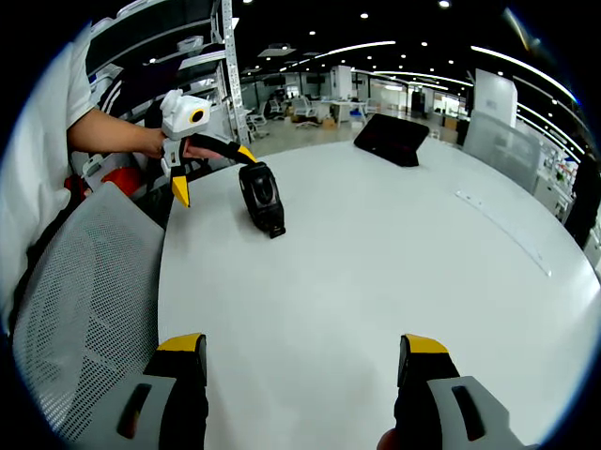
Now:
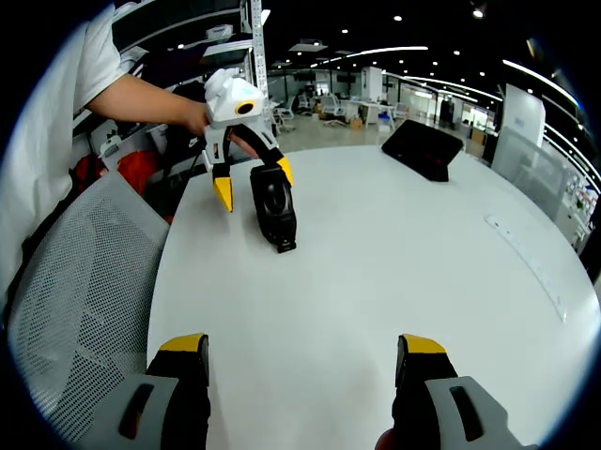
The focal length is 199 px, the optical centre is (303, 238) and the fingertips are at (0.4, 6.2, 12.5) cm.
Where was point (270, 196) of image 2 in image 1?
[260, 188]
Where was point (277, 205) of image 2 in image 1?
[265, 197]
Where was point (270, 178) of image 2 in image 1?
[258, 174]
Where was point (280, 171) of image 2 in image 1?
[265, 167]
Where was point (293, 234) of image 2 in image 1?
[282, 220]
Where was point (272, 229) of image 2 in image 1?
[263, 217]
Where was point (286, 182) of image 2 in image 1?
[272, 176]
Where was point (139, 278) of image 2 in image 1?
[142, 281]
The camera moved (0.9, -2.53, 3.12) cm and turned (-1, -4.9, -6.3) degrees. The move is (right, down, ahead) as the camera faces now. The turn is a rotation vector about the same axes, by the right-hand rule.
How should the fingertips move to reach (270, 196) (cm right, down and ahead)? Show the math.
Match in image 1: (260, 188)
Lens distortion: small
With the camera's turn undone = (260, 188) rotated by (1, 4.9, 6.3) degrees = (283, 182)
Parallax in y = 182 - 196 = -14 px
Pixels from centre = 182 - 238 = -56 px
Depth = (focal length * move down - pixels from centre * move ahead) / parallax = (199 * (-2.53) - (-56) * 3.12) / (-14) = (-503.47 - (-174.72)) / (-14) = -328.75 / (-14) = 23.5 cm
Right of the camera ≈ -3.9 cm
Down from the camera ≈ -5.1 cm
From the fingertips = (right, down, depth) - fingertips = (-3.9, -5.1, 23.5) - (0.4, 6.2, 12.5) = (-4.3, -11.3, 11.0) cm
If I closed now, would that point be between the fingertips? no
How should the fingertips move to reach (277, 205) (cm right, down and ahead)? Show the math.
Match in image 1: (265, 197)
Lens distortion: too large to triangulate
Depth ≈ 23.3 cm
Right of the camera = (x - centre x) * depth / focal length = (277 - 303) * 23.3 / 199 = -3.0 cm
Down from the camera = (y - centre y) * depth / focal length = (205 - 238) * 23.3 / 199 = -3.9 cm
From the fingertips = (right, down, depth) - fingertips = (-3.0, -3.9, 23.3) - (0.4, 6.2, 12.5) = (-3.4, -10.1, 10.8) cm
If I closed now, would that point be between the fingertips? no
